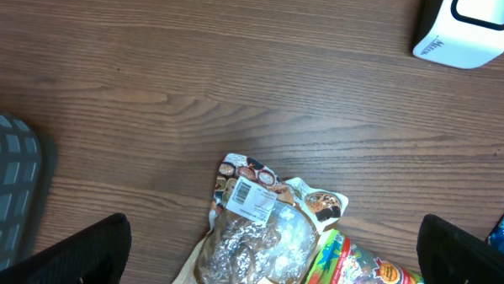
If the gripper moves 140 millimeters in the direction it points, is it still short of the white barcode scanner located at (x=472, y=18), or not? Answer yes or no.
Yes

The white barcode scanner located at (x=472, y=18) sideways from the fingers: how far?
222 millimeters to the right

